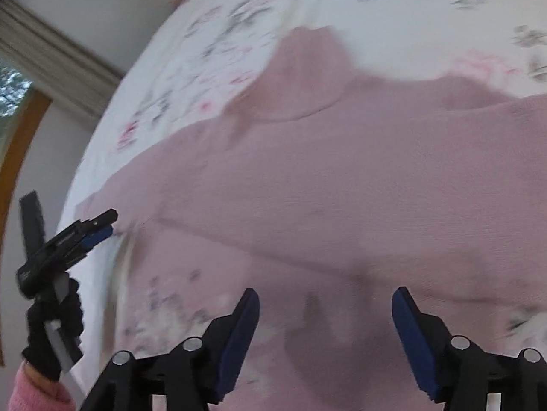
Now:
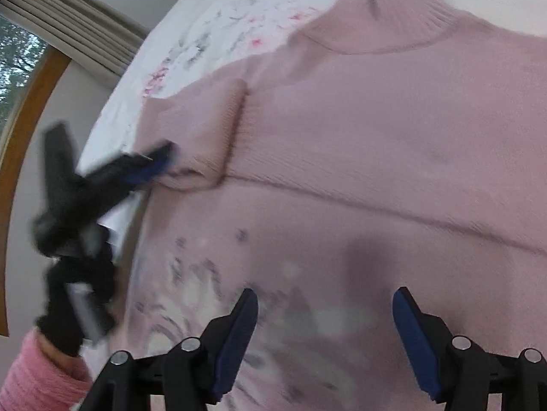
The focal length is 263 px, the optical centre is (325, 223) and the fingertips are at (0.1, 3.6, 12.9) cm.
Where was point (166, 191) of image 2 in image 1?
[140, 235]
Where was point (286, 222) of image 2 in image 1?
[222, 265]
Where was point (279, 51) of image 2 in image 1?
[220, 119]
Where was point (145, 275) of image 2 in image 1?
[128, 306]
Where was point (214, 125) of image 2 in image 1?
[170, 185]
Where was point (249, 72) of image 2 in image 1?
[197, 138]
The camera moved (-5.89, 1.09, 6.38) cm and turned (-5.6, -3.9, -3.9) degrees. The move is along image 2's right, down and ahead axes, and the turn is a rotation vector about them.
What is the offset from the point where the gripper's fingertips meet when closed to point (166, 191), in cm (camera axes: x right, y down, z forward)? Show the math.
Match in image 1: (140, 235)
Lens distortion: too large to triangulate
Depth by eye ≈ 26.3 cm
Right of the camera ≈ -18.6 cm
Down from the camera ≈ -3.8 cm
From the fingertips = (right, down, depth) - fingertips = (-18.6, -3.8, 26.3) - (0.1, 3.6, 12.9) = (-18.7, -7.4, 13.4) cm
Between the fingers? no
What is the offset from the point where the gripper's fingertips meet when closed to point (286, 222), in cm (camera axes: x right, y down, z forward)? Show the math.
Match in image 1: (222, 265)
Lens distortion: too large to triangulate
Depth by eye ≈ 18.4 cm
Right of the camera = (x - centre x) × depth / focal length = (286 - 325) × 18.4 / 263 = -2.7 cm
Down from the camera = (y - centre y) × depth / focal length = (222 - 223) × 18.4 / 263 = -0.1 cm
From the fingertips = (right, down, depth) - fingertips = (-2.7, -0.1, 18.4) - (0.1, 3.6, 12.9) = (-2.8, -3.7, 5.5) cm
Between the fingers? no
